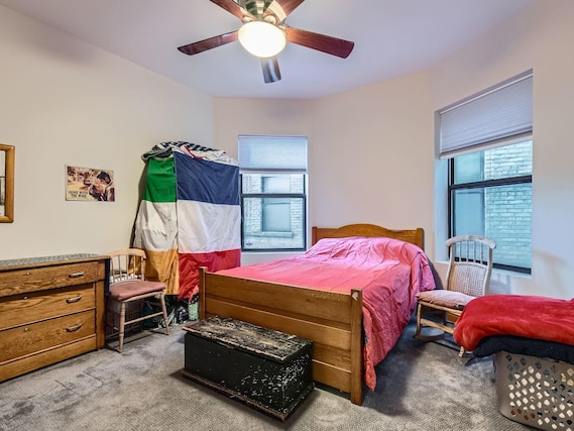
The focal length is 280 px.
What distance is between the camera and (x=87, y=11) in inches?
92.4

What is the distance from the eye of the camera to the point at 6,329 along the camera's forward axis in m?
1.98

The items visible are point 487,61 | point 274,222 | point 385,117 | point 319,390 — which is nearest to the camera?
point 319,390

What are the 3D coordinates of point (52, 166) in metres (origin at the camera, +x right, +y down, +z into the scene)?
(-2.07, -0.44, 2.55)

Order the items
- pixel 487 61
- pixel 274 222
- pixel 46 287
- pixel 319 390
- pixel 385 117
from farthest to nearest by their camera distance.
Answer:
pixel 274 222, pixel 385 117, pixel 487 61, pixel 46 287, pixel 319 390

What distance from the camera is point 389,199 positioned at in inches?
141

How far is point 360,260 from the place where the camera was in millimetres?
3052

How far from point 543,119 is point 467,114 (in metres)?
0.84

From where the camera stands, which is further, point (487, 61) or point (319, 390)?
point (487, 61)

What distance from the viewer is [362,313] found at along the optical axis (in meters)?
1.66

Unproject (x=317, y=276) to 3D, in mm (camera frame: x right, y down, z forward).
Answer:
(254, 502, 2361)

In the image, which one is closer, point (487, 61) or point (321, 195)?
point (487, 61)

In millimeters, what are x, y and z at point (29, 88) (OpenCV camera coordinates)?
(-2137, -1058, 2405)

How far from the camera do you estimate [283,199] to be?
4.30 meters

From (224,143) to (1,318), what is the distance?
294cm

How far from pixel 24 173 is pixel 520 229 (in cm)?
432

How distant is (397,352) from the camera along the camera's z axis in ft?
7.74

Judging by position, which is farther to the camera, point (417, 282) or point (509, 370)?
point (417, 282)

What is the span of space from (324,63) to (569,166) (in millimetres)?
2365

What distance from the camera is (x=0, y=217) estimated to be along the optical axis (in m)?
2.25

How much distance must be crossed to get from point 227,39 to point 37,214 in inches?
84.5

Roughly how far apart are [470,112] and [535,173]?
101 cm

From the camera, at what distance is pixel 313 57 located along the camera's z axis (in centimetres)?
299
